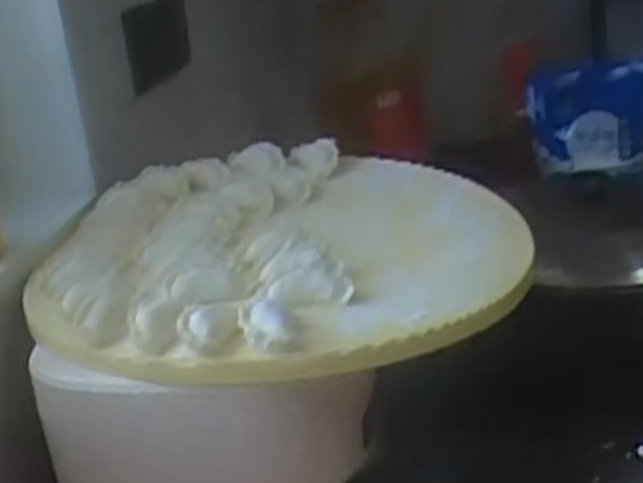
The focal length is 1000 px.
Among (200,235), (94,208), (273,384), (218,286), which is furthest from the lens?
(94,208)

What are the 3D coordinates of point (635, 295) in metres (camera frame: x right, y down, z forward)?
(0.280, 0.050, 0.924)

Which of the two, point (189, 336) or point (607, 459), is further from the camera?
point (607, 459)

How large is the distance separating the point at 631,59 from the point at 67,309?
1019 millimetres

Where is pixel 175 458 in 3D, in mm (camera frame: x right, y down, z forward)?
(-99, 147, 670)

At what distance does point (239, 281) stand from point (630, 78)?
94.3cm

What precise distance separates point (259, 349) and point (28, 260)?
0.855 feet

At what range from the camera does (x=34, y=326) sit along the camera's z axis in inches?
28.53

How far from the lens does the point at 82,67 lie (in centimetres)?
123.3

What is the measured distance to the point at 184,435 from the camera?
657mm

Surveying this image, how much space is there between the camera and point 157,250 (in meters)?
0.83

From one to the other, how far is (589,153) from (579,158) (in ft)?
0.06

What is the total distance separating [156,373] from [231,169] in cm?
38.4

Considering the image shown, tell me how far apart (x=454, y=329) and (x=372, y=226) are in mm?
187

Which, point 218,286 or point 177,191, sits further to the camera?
point 177,191

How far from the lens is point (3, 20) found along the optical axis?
2.912 feet

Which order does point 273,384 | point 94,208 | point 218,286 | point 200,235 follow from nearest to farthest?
point 273,384 < point 218,286 < point 200,235 < point 94,208

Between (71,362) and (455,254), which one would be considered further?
(455,254)

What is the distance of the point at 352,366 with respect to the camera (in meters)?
0.63

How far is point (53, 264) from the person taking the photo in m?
0.79

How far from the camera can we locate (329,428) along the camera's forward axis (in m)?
0.66

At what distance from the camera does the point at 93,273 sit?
771 mm

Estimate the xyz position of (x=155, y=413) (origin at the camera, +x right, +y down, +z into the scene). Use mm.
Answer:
(-110, 114, 652)
